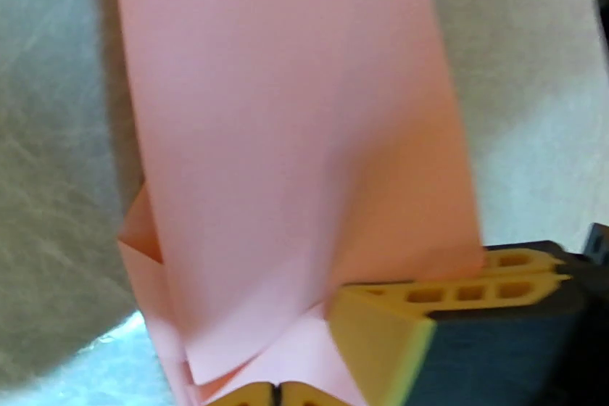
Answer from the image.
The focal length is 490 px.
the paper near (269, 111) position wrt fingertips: 0.9 centimeters right, 3.8 centimeters up and 4.8 centimeters forward.
